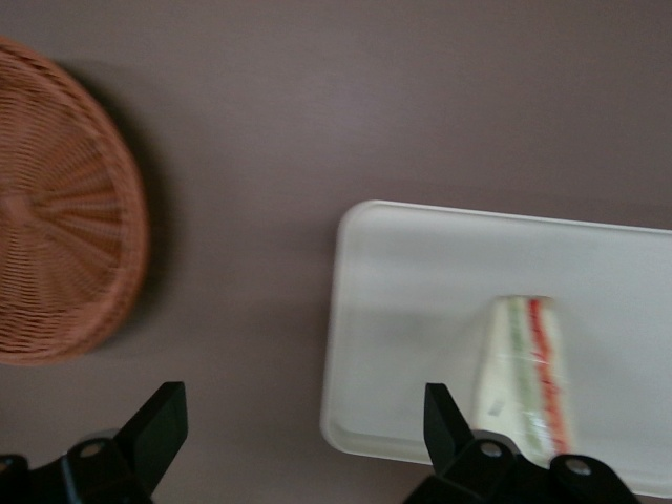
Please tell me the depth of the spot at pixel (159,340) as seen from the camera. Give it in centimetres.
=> In camera coordinates, the spot at pixel (159,340) has a depth of 42.7 centimetres.
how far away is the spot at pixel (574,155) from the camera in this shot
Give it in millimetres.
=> The spot at pixel (574,155) sits 349 millimetres from the camera.
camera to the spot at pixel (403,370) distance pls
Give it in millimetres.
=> The spot at pixel (403,370) lies at roughly 407 millimetres from the camera.
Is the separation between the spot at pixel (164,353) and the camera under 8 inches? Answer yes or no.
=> No
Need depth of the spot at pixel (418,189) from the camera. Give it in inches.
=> The estimated depth of the spot at pixel (418,189) from the camera is 14.5 inches.
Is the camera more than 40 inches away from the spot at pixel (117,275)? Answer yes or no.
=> No
